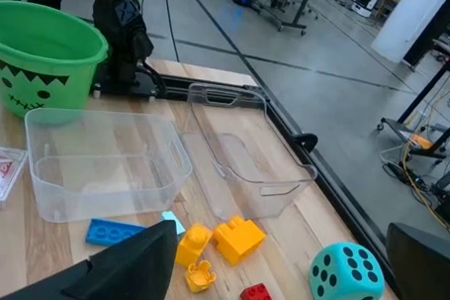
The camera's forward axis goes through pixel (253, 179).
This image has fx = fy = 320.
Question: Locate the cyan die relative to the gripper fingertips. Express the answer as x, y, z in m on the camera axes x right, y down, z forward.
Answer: (0.120, 0.122, 0.338)

